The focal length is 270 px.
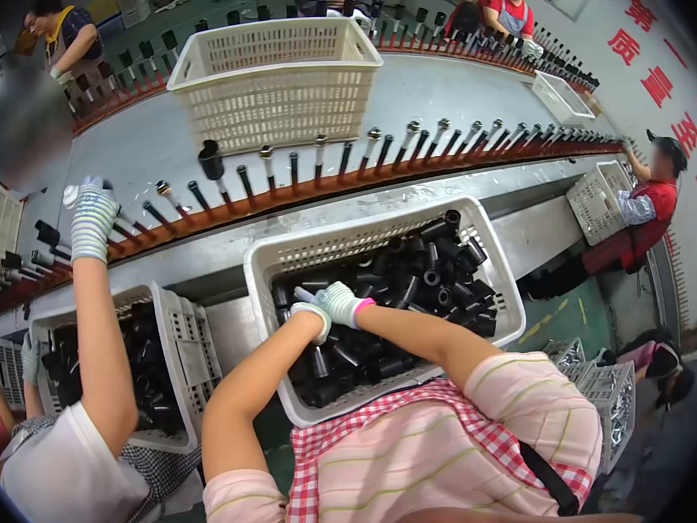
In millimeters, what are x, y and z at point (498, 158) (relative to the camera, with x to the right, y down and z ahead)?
(519, -343, 766)

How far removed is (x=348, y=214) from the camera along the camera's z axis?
0.628 meters

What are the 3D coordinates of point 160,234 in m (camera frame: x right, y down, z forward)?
(-0.436, -0.057, 0.508)

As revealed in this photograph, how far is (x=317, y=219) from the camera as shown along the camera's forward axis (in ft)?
2.020

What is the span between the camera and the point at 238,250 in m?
0.555

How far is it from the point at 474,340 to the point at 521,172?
756 millimetres

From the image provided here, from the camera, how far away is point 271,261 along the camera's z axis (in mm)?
559

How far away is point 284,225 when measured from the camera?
0.595 m

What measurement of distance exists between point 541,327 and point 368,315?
172.9cm

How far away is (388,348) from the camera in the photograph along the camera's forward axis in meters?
0.542

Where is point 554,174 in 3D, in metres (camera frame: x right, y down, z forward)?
(0.858, -0.342, 0.819)

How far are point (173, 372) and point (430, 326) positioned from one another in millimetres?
441

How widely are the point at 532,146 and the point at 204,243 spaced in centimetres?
110.5

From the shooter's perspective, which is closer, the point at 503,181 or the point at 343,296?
the point at 343,296

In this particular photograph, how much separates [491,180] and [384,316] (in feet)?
1.949

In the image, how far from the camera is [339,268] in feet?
2.259

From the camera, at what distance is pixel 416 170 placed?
674 millimetres

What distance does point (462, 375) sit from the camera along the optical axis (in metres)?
0.333

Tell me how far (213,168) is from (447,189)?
0.594 meters
